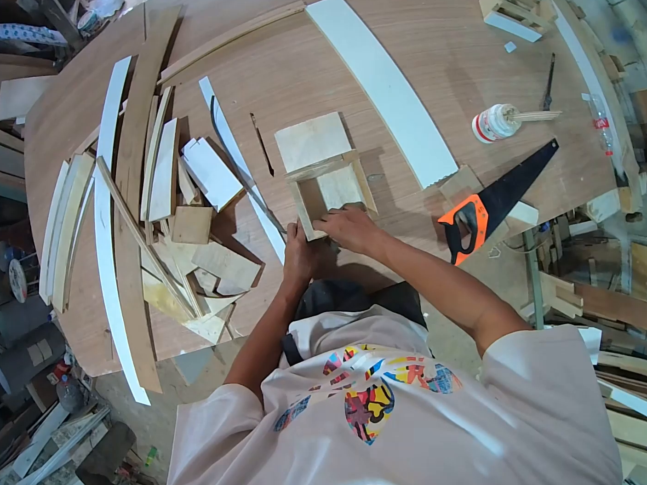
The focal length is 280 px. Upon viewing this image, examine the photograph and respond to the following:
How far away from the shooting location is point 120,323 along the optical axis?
68.5 centimetres

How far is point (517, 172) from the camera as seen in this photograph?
0.612 metres

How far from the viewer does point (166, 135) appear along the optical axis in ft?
1.995

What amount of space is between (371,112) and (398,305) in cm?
45.1

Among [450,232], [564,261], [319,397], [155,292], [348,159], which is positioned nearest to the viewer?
[319,397]

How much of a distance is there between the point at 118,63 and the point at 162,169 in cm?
48.8

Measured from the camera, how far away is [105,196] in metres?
0.641

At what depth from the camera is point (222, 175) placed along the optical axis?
2.023 ft

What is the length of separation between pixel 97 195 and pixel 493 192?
1.111m

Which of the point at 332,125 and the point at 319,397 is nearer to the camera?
the point at 319,397

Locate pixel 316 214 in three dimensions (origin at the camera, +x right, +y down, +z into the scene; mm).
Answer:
(-15, -61, 618)

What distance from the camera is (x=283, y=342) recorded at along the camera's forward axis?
1.457 ft

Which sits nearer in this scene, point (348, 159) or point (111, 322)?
point (348, 159)

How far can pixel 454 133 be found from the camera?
623mm

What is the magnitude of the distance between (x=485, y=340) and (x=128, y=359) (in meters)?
0.966

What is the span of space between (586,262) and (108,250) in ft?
8.127

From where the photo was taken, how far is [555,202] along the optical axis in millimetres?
633

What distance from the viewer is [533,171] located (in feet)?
2.033

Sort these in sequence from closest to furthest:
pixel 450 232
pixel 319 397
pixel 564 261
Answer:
pixel 319 397, pixel 450 232, pixel 564 261

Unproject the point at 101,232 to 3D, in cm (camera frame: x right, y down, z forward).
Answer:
(-66.9, -4.2, 65.5)

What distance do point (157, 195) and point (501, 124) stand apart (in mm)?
814

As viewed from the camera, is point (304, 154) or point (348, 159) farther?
point (304, 154)

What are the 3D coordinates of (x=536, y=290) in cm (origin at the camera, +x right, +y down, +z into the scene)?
(131.9, 28.0, 137.3)
